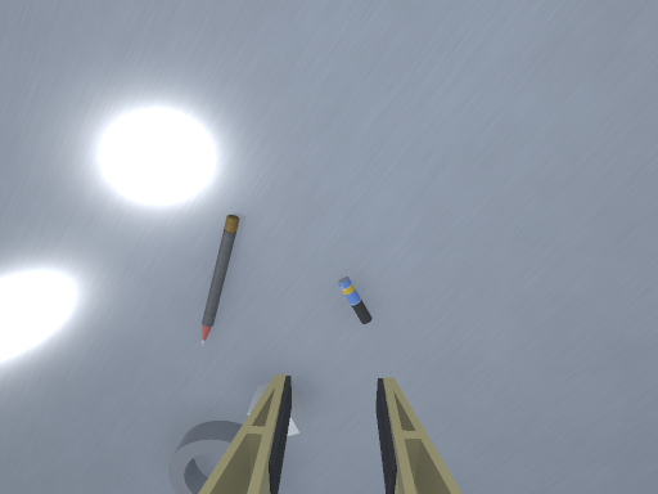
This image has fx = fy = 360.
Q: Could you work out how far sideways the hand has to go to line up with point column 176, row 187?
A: Roughly 0.132 meters to the left.
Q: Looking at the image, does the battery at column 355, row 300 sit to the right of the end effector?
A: Yes.
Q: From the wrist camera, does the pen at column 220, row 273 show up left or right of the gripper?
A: Left, judging by the image.
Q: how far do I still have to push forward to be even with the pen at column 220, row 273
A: Looks like 0.176 meters.
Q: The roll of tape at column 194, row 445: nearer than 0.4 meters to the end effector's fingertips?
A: Yes.
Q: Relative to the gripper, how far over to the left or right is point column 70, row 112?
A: About 0.210 meters to the left.
